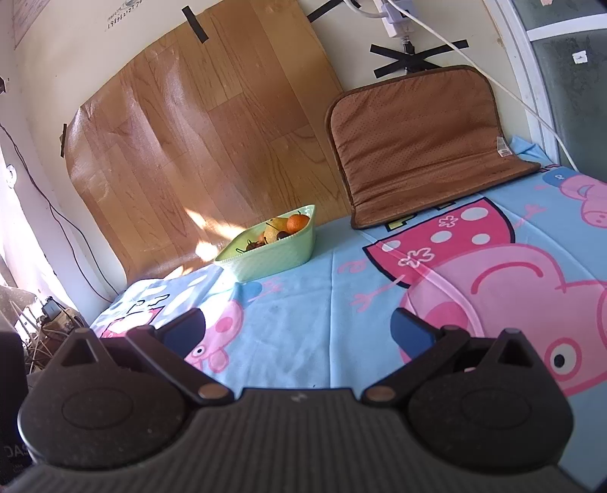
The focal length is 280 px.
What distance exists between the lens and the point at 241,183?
609 millimetres

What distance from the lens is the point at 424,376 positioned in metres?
0.061

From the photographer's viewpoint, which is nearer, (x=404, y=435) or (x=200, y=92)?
(x=404, y=435)

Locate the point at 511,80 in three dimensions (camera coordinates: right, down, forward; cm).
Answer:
(48.9, -37.0, 42.1)

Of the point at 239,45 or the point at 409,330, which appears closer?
the point at 409,330

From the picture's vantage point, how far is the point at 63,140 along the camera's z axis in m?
0.605

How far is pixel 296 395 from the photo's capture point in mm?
56

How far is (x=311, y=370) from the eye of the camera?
0.233 m

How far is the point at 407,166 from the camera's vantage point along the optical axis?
1.750ft

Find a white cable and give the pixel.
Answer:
(493, 80)

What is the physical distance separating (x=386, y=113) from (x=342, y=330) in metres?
0.428

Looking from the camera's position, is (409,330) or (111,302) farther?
(111,302)

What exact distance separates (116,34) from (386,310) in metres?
0.856

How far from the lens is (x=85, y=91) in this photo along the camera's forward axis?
0.540 metres

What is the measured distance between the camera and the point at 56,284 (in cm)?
66.0

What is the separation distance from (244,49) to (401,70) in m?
0.324

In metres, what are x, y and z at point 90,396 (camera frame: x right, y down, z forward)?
(-0.047, 0.035, 0.044)

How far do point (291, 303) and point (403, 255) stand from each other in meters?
0.150
